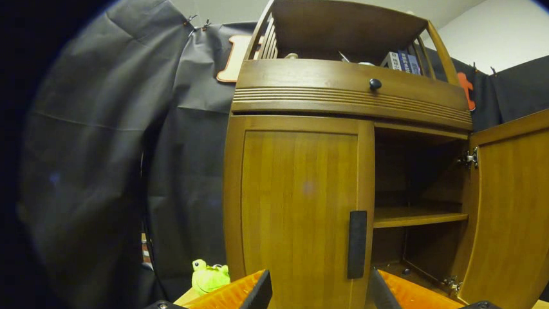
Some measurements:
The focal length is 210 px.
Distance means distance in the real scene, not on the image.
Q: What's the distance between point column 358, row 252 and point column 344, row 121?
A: 264 mm.
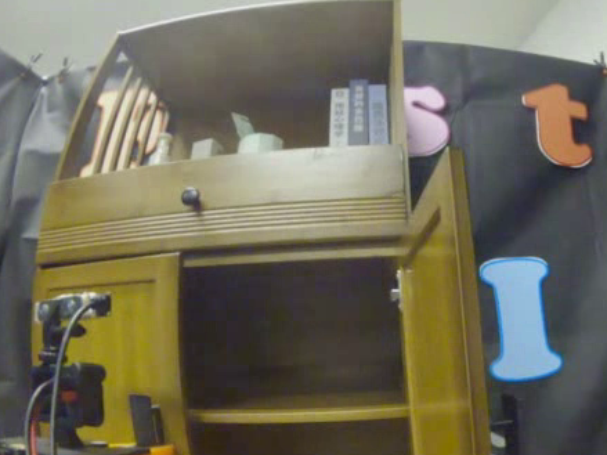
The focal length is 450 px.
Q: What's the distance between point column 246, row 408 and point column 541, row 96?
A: 1122 mm.
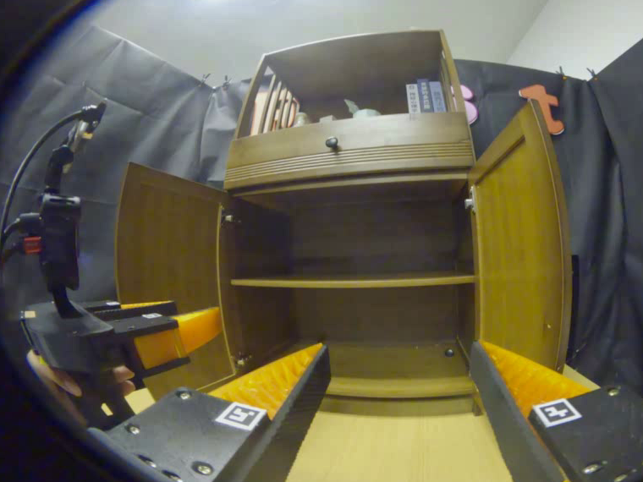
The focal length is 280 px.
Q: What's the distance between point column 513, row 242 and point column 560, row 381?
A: 273 mm.
